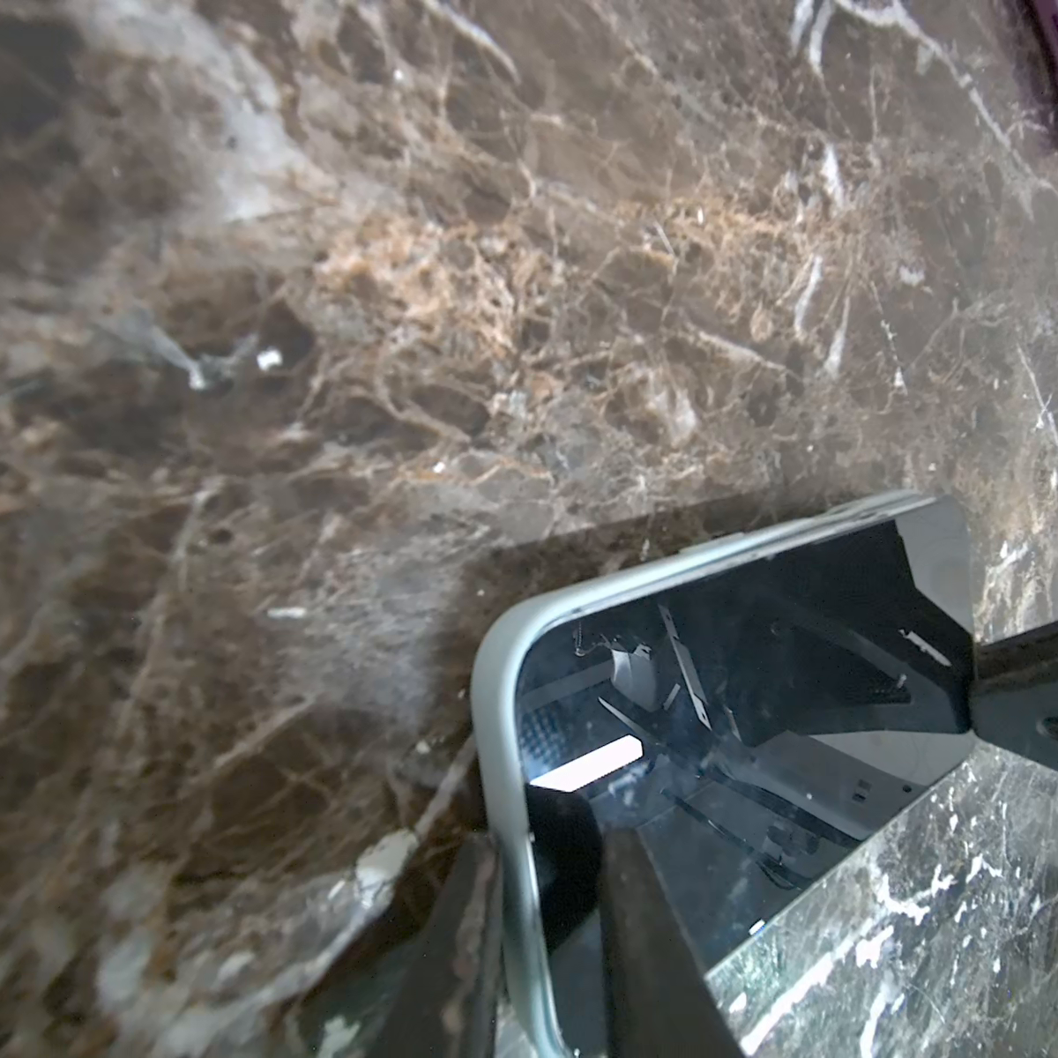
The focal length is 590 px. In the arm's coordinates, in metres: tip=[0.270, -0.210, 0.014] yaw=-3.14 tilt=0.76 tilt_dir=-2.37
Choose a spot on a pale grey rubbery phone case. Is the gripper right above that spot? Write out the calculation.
Pale grey rubbery phone case: at (488, 697)
Where the gripper would land: (544, 872)
Offset right in the picture ≈ -0.009 m
Offset up in the picture ≈ 0.027 m
Picture right, in the arm's axes = (cos(yaw), sin(yaw)) = (cos(-3.14), sin(-3.14)) = (-1.000, -0.002)
Picture up, in the arm's axes = (-sin(yaw), cos(yaw)) = (0.002, -1.000)
Move = offset right * picture right + offset up * picture up = -0.009 * (-1.000, -0.002) + 0.027 * (0.002, -1.000) = (0.009, -0.027) m
New position = tip + move = (0.270, -0.210) + (0.009, -0.027) = (0.279, -0.237) m
Distance to move = sqrt(0.009^2 + (-0.027)^2) = 0.028 m
Lined up (within 0.02 m)? 0.028 >= 0.02, so no
